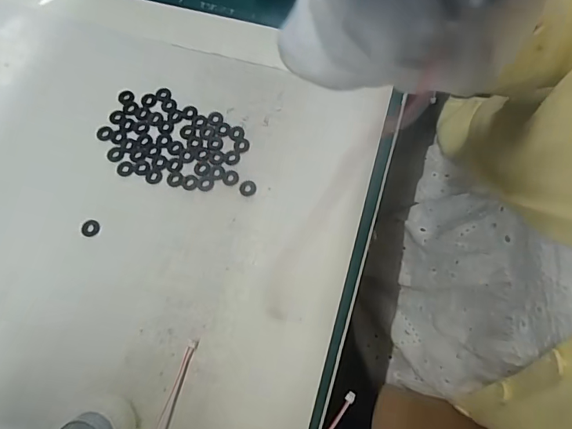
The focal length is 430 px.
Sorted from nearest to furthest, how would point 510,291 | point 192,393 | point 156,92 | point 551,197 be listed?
1. point 551,197
2. point 192,393
3. point 510,291
4. point 156,92

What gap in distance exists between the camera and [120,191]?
0.949 feet

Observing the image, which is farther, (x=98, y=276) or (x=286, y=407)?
(x=98, y=276)

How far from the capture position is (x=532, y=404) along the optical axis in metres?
0.246

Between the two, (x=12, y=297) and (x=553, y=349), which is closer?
(x=553, y=349)

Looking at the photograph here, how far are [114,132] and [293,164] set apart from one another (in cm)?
12.6

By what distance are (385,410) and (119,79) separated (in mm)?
333

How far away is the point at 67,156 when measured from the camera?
0.297 metres

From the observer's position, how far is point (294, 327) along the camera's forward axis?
0.838 feet

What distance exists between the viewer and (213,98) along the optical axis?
308 millimetres

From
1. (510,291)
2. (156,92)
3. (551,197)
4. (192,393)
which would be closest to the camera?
(551,197)

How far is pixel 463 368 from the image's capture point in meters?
0.334

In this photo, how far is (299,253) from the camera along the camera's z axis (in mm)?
264

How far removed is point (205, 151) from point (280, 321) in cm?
12.2

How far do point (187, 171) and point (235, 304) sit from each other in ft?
0.304

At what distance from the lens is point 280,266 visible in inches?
10.33

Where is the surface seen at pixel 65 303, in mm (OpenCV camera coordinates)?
(-127, 51, 268)

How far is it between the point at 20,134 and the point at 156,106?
0.091 meters

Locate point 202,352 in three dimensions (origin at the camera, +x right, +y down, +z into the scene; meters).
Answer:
(-0.046, 0.077, 0.255)

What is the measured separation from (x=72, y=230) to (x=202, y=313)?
0.099m

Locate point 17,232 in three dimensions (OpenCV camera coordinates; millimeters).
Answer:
(-165, 10, 283)

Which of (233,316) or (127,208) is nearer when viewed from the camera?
(233,316)

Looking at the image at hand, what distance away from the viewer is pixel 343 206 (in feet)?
0.871
